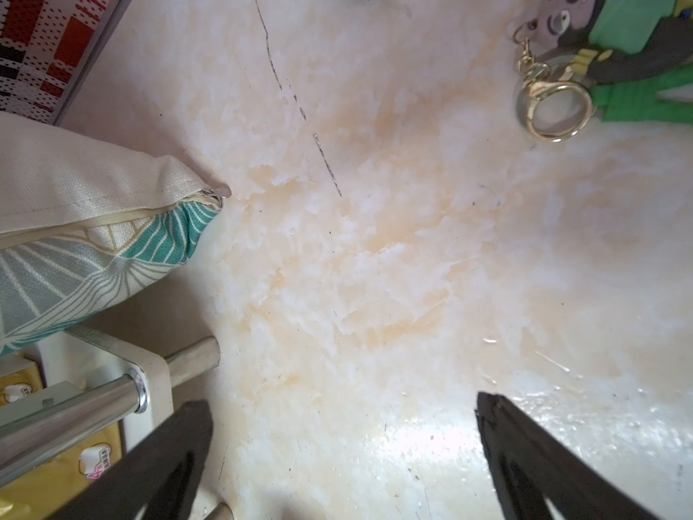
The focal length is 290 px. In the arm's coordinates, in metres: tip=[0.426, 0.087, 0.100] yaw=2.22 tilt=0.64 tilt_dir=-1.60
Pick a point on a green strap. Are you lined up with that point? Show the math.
Green strap: pixel (629, 102)
Where the gripper would land if it went straight down: (418, 337)
Offset right in the image ≈ 0.083 m
Offset up in the image ≈ 0.106 m
Image right, in the arm's axes = (cos(yaw), sin(yaw)) = (cos(2.22), sin(2.22)) = (-0.605, 0.797)
Image up, in the arm's axes = (-sin(yaw), cos(yaw)) = (-0.797, -0.605)
Move = offset right * image right + offset up * image up = 0.083 * (-0.605, 0.797) + 0.106 * (-0.797, -0.605) = (-0.135, 0.002) m
New position = tip + move = (0.426, 0.087) + (-0.135, 0.002) = (0.291, 0.089) m
Length of the move = sqrt((-0.135)^2 + 0.002^2) = 0.135 m
Lined up (within 0.02 m)? 0.135 >= 0.02, so no
